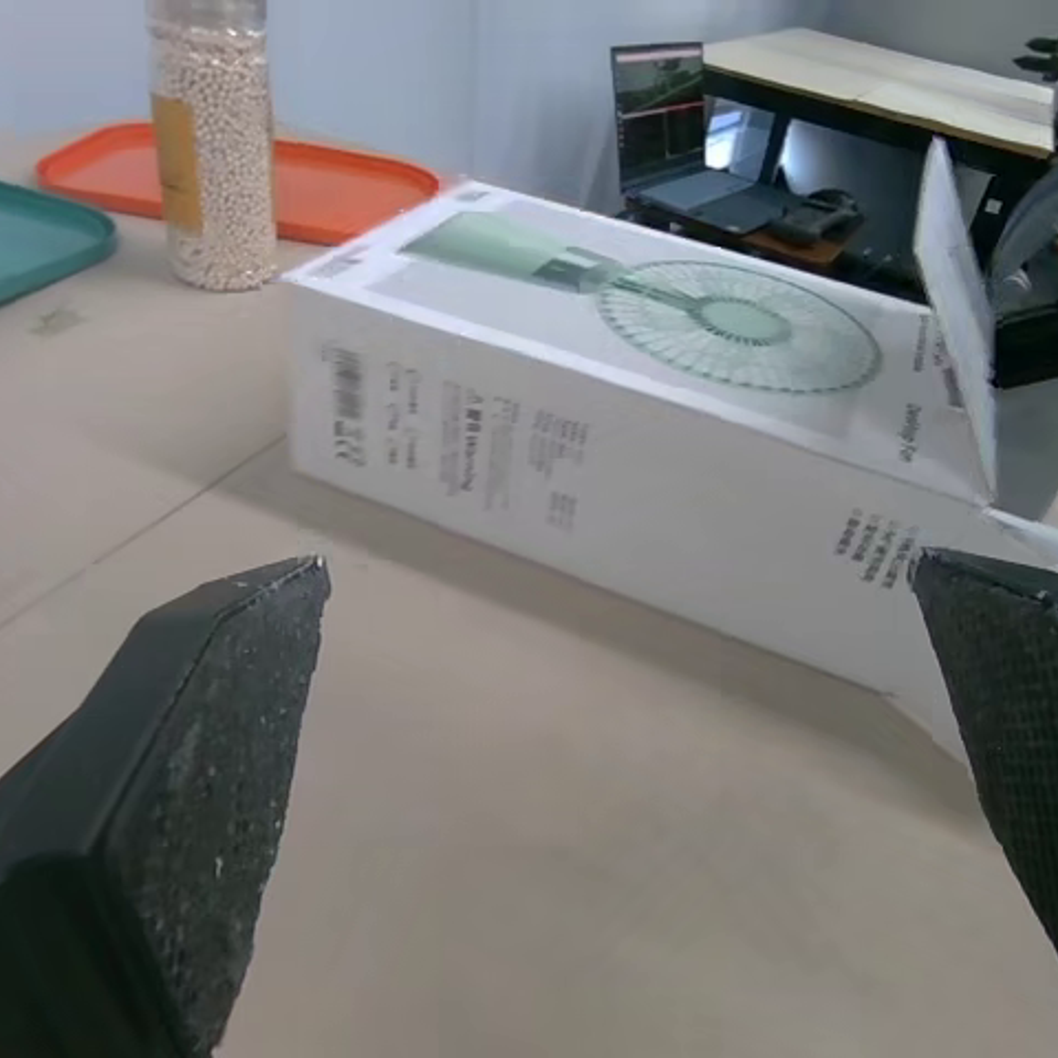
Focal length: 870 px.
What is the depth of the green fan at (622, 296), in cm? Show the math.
True size ≈ 18.6 cm
Edge pixels: (411, 244), (880, 361)
Size in pixels = sqrt((880 - 411)^2 + (361 - 244)^2) = 483 px
Distance = focal length * true size / size in pixels = 870 * 18.6 / 483 = 33.5 cm
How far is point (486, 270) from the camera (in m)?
0.329
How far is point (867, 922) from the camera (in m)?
0.225
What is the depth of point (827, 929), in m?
0.222
